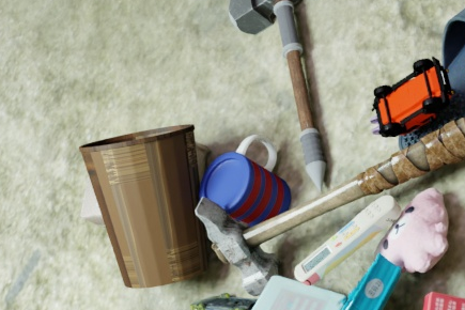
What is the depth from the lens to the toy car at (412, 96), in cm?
98.2
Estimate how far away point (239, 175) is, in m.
1.093
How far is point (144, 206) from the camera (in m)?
1.070
